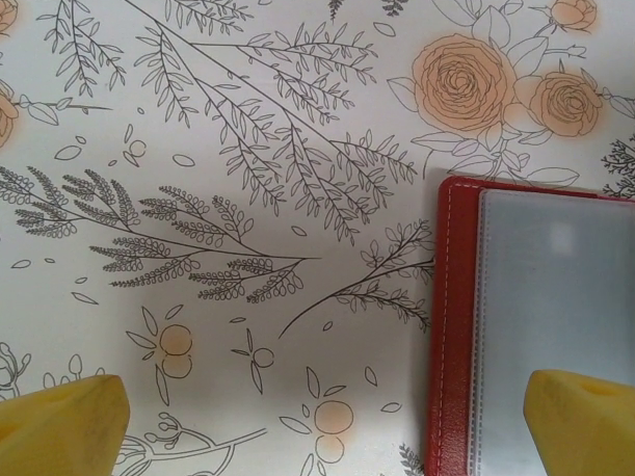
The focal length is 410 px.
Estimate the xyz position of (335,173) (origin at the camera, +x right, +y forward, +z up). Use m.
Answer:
(0.006, 0.145, 0.023)

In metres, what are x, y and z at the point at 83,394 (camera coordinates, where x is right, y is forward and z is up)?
(-0.046, 0.078, -0.031)

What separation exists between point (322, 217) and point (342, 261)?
17 mm

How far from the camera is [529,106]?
153 mm

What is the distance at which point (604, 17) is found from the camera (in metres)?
0.16

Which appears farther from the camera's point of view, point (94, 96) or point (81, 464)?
point (94, 96)

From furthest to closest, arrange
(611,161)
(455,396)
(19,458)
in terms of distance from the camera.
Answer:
(611,161) > (455,396) > (19,458)

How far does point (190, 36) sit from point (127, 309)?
10.0 cm

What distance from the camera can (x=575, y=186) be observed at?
0.15m

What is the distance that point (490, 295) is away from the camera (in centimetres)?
13.5

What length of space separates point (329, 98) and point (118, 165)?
0.258 feet

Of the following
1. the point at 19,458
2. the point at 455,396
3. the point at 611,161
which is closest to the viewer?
the point at 19,458

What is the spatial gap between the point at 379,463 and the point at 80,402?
0.10 m

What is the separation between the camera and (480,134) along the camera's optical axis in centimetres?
15.0

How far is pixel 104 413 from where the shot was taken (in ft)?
0.28

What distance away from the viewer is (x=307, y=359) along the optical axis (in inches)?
5.31

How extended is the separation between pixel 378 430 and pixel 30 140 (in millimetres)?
155

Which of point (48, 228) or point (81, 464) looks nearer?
point (81, 464)

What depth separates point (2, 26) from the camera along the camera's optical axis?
14.5 cm

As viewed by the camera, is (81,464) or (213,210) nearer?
(81,464)

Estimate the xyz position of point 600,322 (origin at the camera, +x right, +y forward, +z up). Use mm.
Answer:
(95, 134, -29)

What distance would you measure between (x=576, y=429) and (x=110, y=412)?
9.6cm

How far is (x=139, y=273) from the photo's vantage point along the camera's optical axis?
0.14 metres
